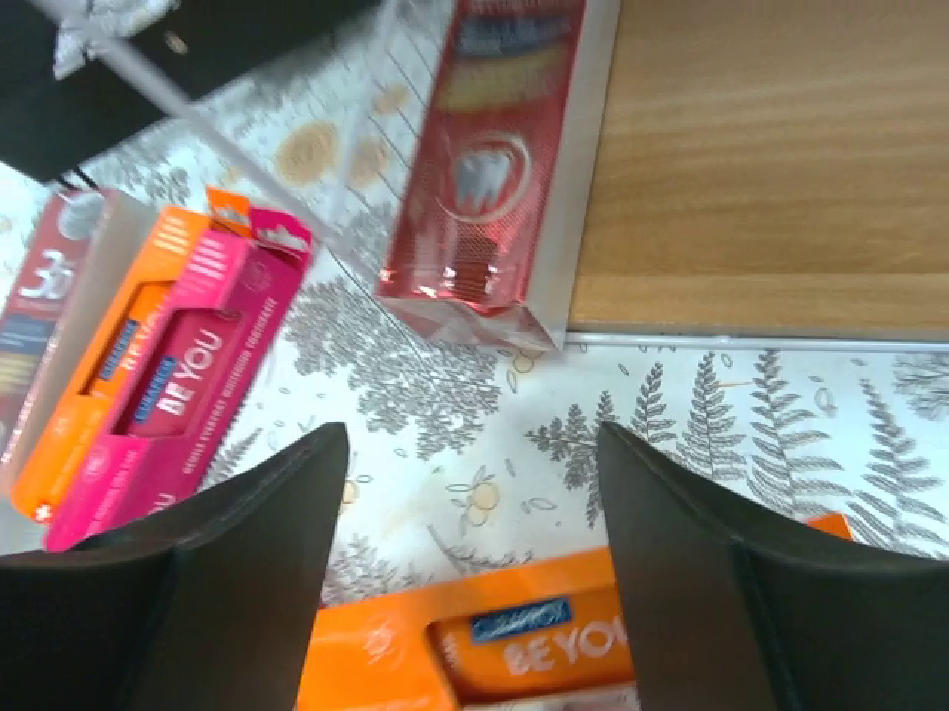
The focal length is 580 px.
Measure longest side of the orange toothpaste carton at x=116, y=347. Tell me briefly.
Roughly 15.7 cm.
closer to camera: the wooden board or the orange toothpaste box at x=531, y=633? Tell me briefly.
The orange toothpaste box is the nearer one.
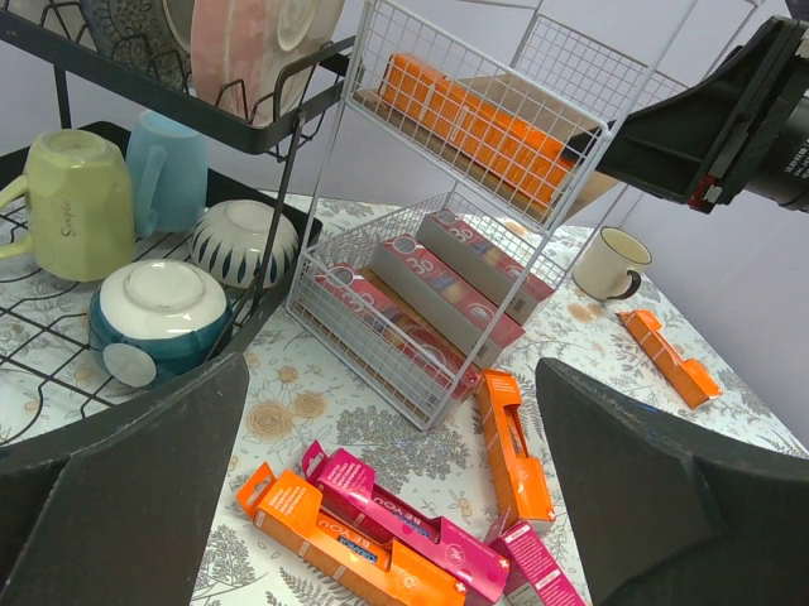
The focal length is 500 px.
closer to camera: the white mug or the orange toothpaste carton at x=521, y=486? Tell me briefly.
The orange toothpaste carton is the nearer one.
